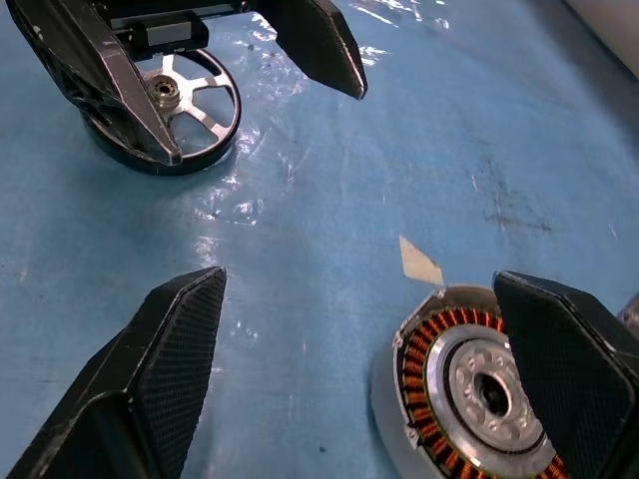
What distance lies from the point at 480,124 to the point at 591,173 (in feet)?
0.38

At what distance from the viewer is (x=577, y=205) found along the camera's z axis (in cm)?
31.6

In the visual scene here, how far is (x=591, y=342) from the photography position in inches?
2.67

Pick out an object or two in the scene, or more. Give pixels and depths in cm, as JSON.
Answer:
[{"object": "small pale scrap", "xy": [419, 261], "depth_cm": 22.6}, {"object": "spoked rotor", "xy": [185, 105], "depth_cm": 20.9}]

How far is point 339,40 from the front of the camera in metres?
0.14

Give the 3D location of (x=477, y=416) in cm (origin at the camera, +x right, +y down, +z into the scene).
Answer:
(6.2, 6.7, 15.1)

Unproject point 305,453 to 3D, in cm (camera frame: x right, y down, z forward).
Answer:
(-0.4, 8.6, 15.9)

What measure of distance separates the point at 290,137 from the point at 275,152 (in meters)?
0.02

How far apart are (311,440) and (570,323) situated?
12.1 cm

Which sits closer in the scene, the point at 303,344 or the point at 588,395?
the point at 588,395

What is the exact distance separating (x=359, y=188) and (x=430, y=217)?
4.9cm

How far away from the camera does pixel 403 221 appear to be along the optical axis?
24.1 cm

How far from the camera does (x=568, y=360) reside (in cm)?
7.4

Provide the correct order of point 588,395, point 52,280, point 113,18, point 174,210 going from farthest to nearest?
point 174,210, point 52,280, point 113,18, point 588,395

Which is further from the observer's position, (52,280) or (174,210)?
(174,210)

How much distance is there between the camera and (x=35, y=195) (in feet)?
0.60

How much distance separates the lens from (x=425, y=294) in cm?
21.4

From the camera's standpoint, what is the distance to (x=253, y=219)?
0.689 feet
